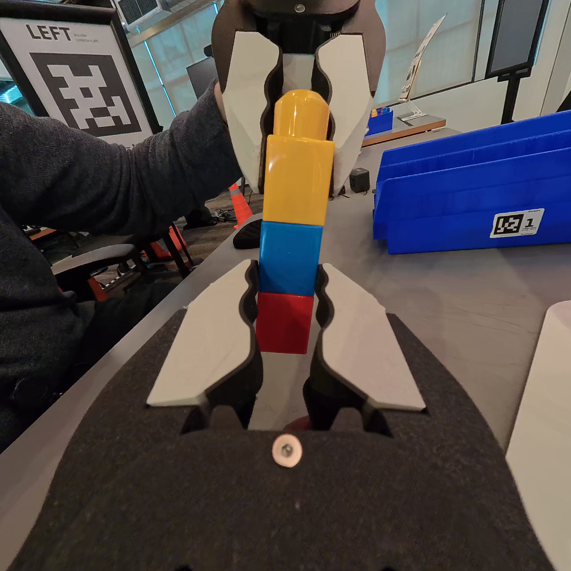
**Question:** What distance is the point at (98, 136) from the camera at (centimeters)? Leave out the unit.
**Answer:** 58.4

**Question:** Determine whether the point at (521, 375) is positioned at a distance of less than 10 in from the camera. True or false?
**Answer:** True

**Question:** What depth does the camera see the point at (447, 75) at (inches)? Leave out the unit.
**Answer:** 145.0

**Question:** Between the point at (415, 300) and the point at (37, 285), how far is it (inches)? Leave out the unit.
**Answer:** 17.4

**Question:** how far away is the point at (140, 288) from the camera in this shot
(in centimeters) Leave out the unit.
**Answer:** 50.3

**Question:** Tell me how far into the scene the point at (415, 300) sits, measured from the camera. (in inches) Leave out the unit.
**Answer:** 9.8

